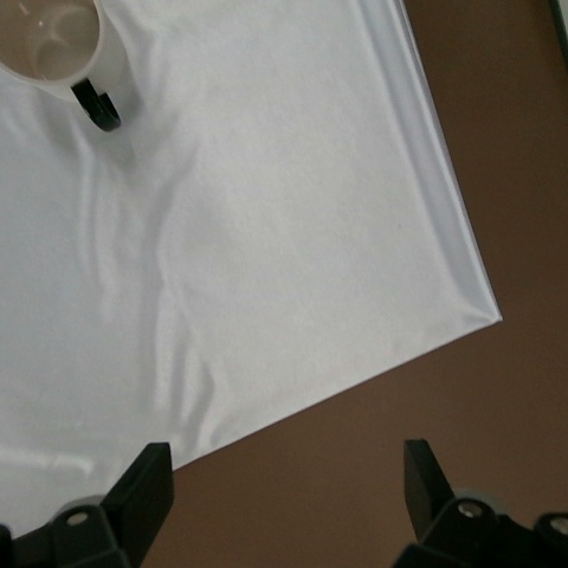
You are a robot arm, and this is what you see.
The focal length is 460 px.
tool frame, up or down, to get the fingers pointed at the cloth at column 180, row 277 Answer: Up.
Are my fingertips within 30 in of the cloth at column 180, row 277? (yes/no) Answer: Yes.
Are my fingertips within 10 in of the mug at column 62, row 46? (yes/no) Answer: No.
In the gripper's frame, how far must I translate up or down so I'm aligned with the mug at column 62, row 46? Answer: Up 9.9 in.
